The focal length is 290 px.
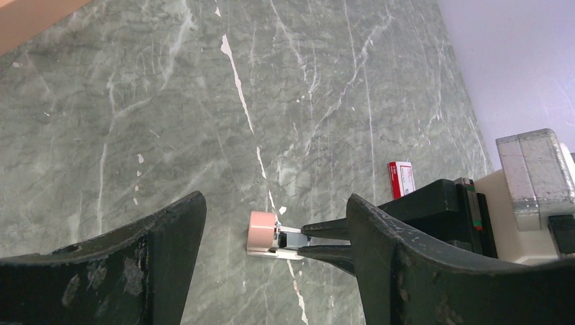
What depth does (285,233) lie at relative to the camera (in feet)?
0.816

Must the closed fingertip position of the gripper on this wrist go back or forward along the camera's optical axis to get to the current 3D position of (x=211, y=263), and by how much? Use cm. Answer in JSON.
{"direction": "forward", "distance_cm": 7.3}

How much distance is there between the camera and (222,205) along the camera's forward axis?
23.9 centimetres

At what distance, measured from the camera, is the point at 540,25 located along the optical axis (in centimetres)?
58.8

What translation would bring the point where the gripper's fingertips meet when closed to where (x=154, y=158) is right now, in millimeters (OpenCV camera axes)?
(-92, -22, 66)

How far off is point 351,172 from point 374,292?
250mm

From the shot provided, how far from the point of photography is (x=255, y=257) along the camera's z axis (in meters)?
0.246

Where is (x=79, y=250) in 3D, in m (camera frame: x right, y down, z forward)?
(-0.053, 0.022, 0.075)

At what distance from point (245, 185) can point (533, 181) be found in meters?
0.194

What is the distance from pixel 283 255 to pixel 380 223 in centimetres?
16.6

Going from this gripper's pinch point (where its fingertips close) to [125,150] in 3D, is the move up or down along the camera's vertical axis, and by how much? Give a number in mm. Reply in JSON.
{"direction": "up", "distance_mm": 27}

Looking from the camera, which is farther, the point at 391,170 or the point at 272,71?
the point at 391,170

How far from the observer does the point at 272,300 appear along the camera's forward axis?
245mm

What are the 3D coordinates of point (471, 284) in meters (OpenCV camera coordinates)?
(0.032, 0.021, 0.050)

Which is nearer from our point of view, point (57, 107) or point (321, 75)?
point (57, 107)

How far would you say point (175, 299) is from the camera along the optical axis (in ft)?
0.364

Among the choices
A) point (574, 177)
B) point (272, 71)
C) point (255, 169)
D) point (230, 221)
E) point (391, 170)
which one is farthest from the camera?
point (391, 170)

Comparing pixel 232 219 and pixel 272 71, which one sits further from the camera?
pixel 272 71

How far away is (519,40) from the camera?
24.28 inches

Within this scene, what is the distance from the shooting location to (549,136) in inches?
5.37

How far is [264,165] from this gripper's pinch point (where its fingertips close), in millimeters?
126

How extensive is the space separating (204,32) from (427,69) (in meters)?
0.447

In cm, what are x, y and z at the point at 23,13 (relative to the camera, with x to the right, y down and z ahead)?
(-14.9, -8.5, 16.5)

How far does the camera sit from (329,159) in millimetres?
328

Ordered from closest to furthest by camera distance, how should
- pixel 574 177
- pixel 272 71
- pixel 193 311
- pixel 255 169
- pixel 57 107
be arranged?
pixel 574 177 < pixel 57 107 < pixel 193 311 < pixel 255 169 < pixel 272 71

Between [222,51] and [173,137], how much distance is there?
0.332 feet

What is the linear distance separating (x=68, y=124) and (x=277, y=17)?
0.789ft
